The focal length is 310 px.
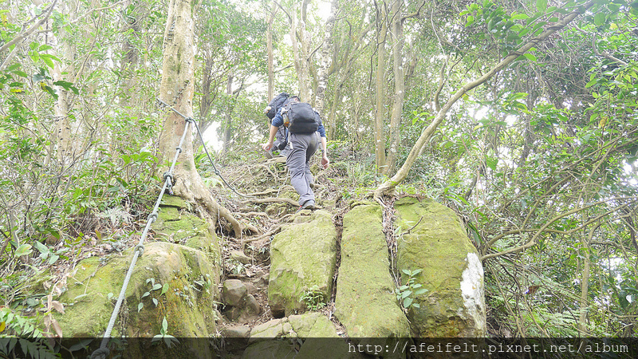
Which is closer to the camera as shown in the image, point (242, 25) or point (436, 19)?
point (436, 19)

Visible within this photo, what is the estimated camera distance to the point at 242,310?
319 centimetres

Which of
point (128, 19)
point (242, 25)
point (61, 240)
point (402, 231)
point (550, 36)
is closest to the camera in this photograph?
point (61, 240)

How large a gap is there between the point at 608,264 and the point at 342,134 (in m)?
8.29

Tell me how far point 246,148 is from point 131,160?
632cm

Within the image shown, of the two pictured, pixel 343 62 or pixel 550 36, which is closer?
pixel 550 36

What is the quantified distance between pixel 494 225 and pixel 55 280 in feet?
14.4

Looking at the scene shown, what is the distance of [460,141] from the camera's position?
4.02 metres

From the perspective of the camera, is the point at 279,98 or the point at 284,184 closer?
the point at 279,98

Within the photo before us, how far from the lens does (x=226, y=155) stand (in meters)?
8.98

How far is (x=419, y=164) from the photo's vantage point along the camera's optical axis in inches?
297

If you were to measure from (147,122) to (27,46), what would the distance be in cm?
113

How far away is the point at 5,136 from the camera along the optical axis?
336 centimetres

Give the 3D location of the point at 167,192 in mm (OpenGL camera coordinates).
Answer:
(-1831, -159, -3738)

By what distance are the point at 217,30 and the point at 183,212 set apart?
7699 mm

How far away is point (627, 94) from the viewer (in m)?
3.29

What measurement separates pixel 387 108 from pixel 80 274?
341 inches

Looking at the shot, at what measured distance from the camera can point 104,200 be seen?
9.52ft

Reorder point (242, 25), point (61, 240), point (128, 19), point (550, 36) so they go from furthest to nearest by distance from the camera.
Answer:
point (242, 25)
point (128, 19)
point (550, 36)
point (61, 240)

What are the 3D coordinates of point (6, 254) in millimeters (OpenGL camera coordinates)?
(-2239, -540, -2213)

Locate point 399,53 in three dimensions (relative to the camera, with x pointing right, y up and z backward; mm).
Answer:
(1827, 2882, -7035)

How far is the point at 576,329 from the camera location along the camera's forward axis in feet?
10.0

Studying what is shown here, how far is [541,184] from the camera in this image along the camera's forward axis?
12.5 feet
